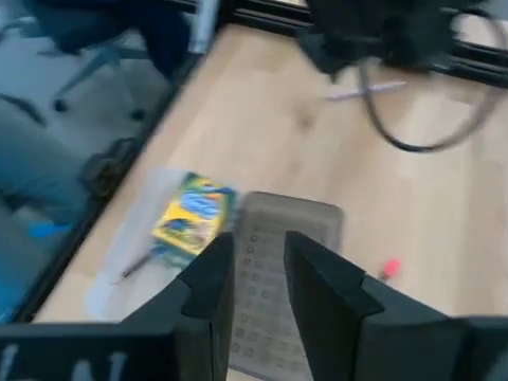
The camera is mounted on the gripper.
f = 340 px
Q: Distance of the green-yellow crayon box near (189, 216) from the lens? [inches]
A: Around 16.7 in
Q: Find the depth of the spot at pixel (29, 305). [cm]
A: Around 40.9 cm
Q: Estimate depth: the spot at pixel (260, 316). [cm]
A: Around 41.4 cm
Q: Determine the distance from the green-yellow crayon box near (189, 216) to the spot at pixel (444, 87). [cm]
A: Around 50.5 cm
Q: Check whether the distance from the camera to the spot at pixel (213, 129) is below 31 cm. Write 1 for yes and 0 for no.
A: 0
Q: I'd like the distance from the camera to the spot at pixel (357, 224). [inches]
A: Around 19.1 in
